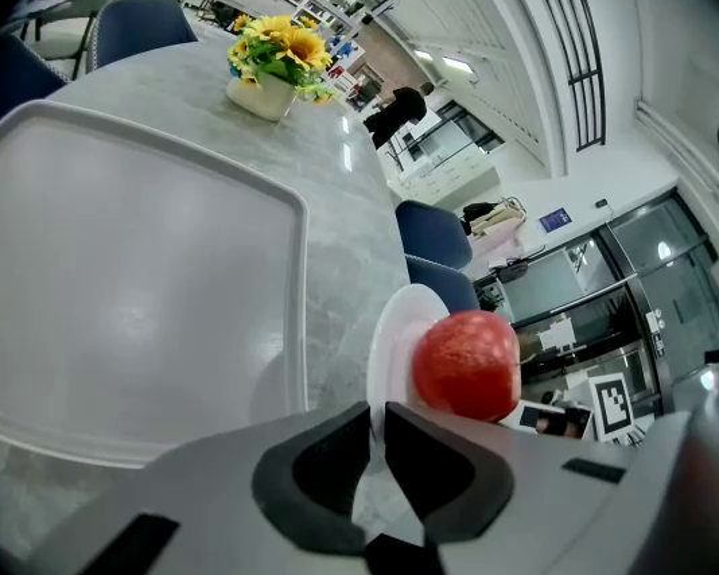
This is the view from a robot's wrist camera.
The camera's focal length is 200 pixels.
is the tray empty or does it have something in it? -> the tray is empty.
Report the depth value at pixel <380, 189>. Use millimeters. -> 526 mm
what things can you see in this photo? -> there's a big tray, a red apple-like fruit, a white plate, a pot of yellow flowers, some blue chairs, a table and a person in the background.
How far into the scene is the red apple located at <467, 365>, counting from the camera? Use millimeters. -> 111 mm
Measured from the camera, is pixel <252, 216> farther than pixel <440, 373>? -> yes
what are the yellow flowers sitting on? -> the yellow flowers are in a pale pot on the table.
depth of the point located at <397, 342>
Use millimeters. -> 125 mm
